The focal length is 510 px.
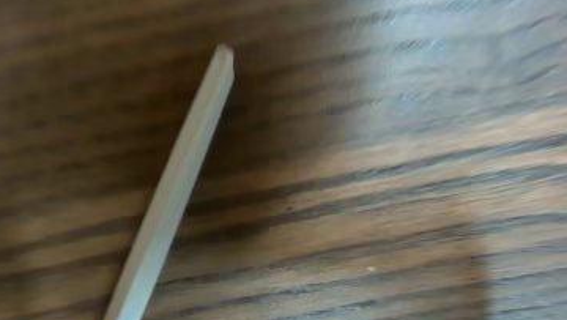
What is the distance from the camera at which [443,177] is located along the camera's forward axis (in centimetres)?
9.6

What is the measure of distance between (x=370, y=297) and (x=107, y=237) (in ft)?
0.177

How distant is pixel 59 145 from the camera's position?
9.5 centimetres

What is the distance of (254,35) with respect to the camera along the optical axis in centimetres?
8.9

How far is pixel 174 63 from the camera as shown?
91 mm

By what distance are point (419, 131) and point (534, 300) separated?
0.043 metres

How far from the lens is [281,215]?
0.098 m

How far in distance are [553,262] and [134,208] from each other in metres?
0.082

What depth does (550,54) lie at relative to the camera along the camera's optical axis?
0.294 ft

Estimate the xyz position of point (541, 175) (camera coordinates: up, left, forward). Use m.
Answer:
(-0.003, -0.047, 0.095)

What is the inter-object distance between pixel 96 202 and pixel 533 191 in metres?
0.083

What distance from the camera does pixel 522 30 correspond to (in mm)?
89

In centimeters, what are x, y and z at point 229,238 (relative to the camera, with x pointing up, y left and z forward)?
(-1.5, 1.1, 9.9)

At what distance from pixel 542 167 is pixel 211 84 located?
0.062 metres

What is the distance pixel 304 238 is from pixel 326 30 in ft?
0.127

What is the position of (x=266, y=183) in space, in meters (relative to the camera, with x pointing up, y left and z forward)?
(-0.005, 0.003, 0.096)

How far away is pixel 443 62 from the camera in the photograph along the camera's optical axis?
0.296 feet

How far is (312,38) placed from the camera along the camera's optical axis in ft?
0.294
